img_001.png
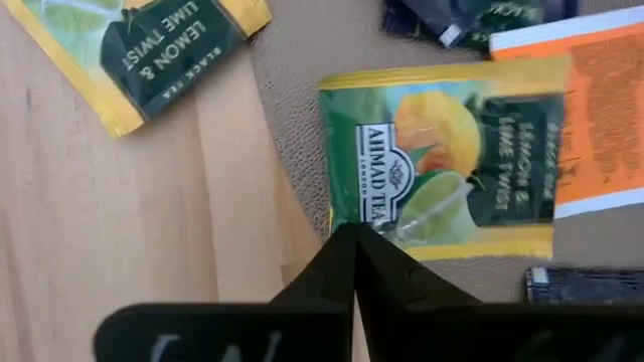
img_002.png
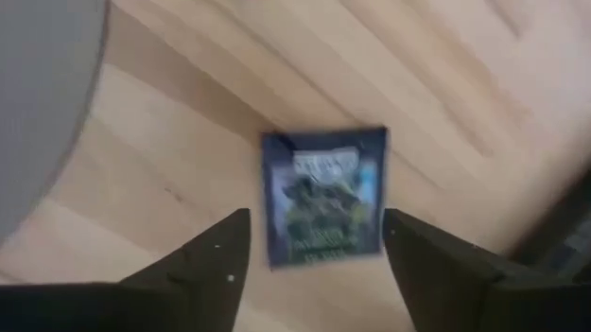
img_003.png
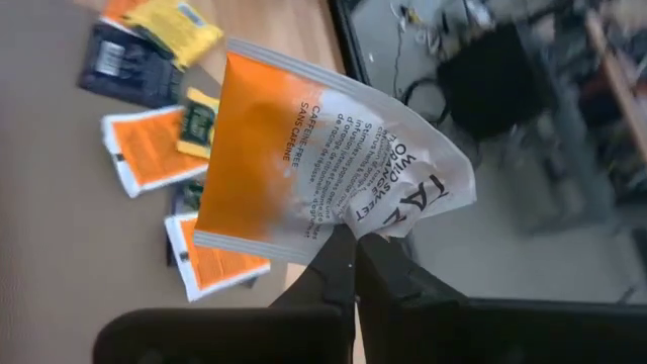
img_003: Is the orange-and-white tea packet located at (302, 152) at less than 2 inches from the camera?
No.
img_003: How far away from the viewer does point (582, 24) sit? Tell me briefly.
Close to 90.6 inches.
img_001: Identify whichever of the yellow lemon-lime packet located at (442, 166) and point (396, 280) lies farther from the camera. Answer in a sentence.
The yellow lemon-lime packet located at (442, 166) is further away.
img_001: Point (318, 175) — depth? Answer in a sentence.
It's roughly 4.4 inches from the lens.
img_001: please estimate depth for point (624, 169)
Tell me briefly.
4.3 inches.
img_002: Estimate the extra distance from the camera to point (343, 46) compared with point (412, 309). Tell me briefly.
Estimated 2.4 inches.
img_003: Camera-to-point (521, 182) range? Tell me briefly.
Looks like 103.0 inches.
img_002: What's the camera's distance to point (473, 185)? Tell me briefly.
7.0 inches or so.
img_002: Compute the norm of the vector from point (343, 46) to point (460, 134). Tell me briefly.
Somewhere around 3.2 inches.
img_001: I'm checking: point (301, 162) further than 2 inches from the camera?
Yes.
